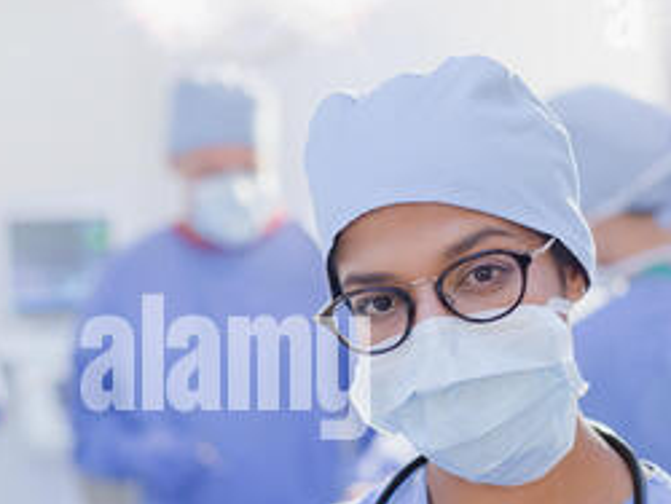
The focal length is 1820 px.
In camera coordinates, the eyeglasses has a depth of 111.4 centimetres.
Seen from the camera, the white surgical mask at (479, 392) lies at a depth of 113.4 centimetres.
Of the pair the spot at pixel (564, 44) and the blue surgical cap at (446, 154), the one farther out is the spot at pixel (564, 44).
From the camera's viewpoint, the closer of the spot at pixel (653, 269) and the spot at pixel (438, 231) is the spot at pixel (438, 231).
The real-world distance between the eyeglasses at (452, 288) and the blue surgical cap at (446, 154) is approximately 8.2 centimetres.
